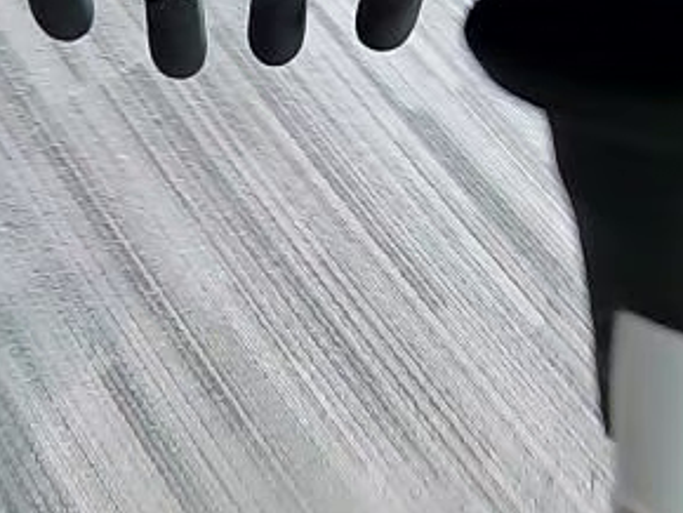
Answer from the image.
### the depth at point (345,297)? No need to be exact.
63 centimetres

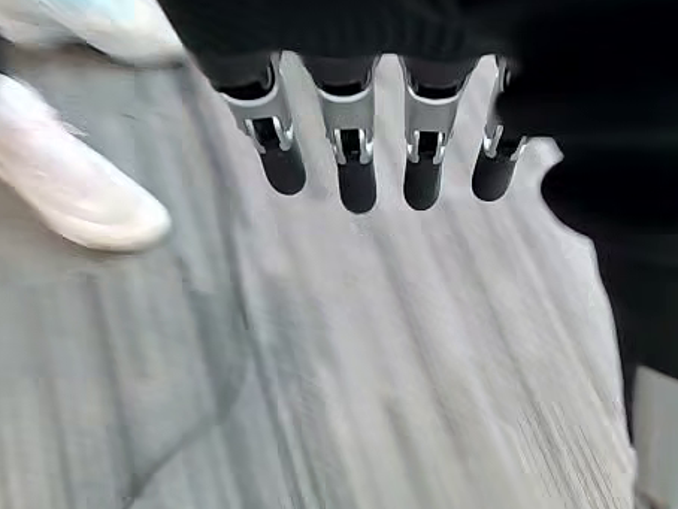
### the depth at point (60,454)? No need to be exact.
52 centimetres

